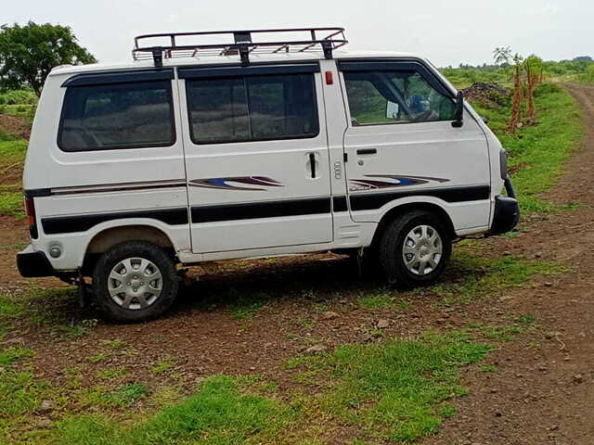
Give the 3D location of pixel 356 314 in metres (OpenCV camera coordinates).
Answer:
(0.50, 0.77, 5.57)

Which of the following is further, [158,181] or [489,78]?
[489,78]

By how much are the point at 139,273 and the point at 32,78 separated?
120 feet

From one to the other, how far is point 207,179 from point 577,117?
20592mm

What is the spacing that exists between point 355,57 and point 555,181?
7.01 meters

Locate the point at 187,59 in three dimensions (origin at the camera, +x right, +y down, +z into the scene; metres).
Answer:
(-0.91, -1.36, 5.60)

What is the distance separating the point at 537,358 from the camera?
442cm

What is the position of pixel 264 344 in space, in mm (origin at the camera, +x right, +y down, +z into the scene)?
(-240, 916, 5031)

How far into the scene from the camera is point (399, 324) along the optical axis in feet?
17.3

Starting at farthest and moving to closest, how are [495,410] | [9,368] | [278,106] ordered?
[278,106], [9,368], [495,410]

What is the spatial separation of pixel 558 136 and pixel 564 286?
13536 mm

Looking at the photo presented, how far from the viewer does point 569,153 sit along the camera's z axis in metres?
15.2

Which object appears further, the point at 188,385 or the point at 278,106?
the point at 278,106

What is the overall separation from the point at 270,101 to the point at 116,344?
2.36m

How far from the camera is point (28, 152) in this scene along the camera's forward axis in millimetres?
5332

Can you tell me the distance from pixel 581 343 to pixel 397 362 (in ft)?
4.24

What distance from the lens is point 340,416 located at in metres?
3.84

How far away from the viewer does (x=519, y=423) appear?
3.66 metres

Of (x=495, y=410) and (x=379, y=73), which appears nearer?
(x=495, y=410)

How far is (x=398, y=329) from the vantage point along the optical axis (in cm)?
515

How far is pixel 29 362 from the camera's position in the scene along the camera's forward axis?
4914mm

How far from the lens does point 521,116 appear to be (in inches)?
995

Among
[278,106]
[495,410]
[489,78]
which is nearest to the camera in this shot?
[495,410]
